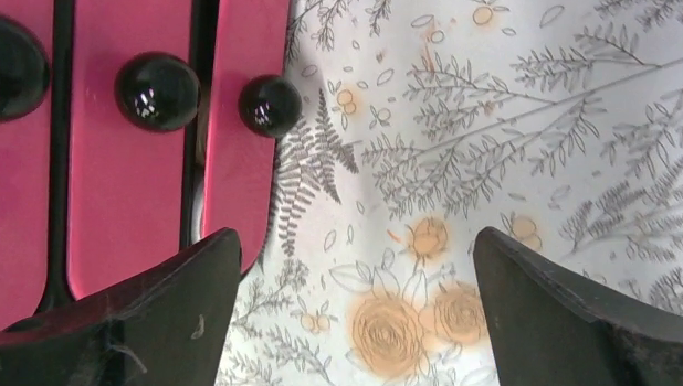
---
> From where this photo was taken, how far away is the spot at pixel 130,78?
17.4 centimetres
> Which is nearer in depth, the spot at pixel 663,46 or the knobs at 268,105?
the spot at pixel 663,46
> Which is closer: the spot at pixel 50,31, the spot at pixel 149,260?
the spot at pixel 50,31
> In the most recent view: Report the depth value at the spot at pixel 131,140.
19.0 centimetres
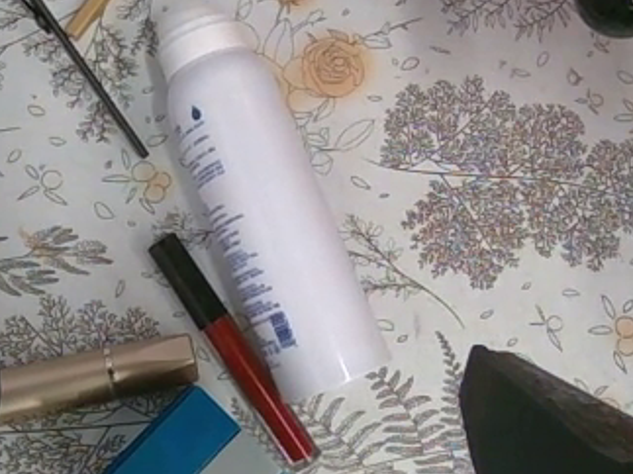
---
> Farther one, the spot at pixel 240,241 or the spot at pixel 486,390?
the spot at pixel 240,241
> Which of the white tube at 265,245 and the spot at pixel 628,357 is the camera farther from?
the spot at pixel 628,357
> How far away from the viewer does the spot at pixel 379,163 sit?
35.8 centimetres
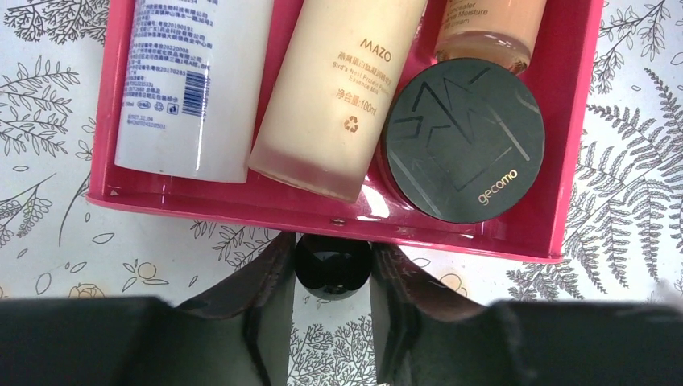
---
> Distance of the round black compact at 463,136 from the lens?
12.8 centimetres
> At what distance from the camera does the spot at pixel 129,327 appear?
3.5 centimetres
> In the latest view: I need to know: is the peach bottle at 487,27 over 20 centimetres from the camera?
no
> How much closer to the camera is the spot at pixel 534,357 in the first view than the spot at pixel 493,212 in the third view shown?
3.3 centimetres
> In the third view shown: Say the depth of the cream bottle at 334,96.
11.2 centimetres
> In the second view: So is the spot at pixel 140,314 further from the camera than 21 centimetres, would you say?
yes
